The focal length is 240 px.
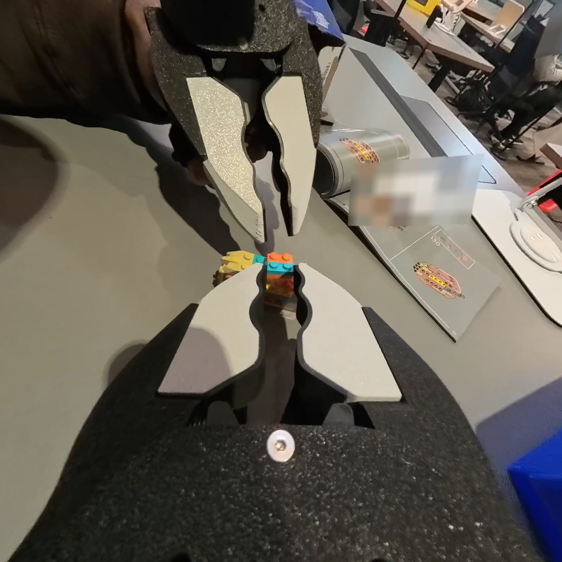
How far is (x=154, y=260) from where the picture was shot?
175mm

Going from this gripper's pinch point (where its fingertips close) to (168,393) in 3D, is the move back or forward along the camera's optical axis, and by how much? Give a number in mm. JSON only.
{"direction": "back", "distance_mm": 81}

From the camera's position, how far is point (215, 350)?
0.075 m

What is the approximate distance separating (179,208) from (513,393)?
1.096 ft

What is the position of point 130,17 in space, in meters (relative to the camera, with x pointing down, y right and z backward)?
(-0.185, -0.106, -0.165)

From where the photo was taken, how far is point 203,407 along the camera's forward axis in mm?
63

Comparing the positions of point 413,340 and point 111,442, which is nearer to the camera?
point 111,442

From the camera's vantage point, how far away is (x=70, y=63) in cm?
18.2

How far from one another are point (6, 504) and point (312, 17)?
21.00 inches

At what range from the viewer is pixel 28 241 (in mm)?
156

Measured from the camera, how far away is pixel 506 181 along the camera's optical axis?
0.435 meters

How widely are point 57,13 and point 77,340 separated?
0.227m

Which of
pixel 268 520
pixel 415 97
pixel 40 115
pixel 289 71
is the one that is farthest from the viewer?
pixel 415 97

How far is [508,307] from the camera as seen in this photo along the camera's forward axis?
0.262 meters

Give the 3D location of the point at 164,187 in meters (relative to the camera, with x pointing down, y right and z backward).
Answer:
(-0.083, -0.103, -0.210)

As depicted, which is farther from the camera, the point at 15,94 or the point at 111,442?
the point at 15,94

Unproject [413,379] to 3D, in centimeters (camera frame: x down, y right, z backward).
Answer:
(2.9, 3.8, -6.8)

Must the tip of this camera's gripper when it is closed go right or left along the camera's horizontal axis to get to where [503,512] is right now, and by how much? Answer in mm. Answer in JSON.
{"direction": "right", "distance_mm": 43}

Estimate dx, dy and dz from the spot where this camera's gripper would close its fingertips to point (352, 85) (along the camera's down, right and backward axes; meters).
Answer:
(-0.367, 0.138, -0.306)

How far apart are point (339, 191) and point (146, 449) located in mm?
257

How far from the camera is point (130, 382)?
0.065 meters

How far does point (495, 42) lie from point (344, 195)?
15.543 feet

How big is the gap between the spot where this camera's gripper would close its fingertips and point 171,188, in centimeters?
14.0

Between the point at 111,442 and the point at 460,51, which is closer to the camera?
the point at 111,442

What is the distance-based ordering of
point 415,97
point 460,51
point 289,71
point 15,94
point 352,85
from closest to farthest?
point 289,71 → point 15,94 → point 352,85 → point 415,97 → point 460,51

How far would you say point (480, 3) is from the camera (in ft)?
13.390

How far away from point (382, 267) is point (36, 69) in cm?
33.3
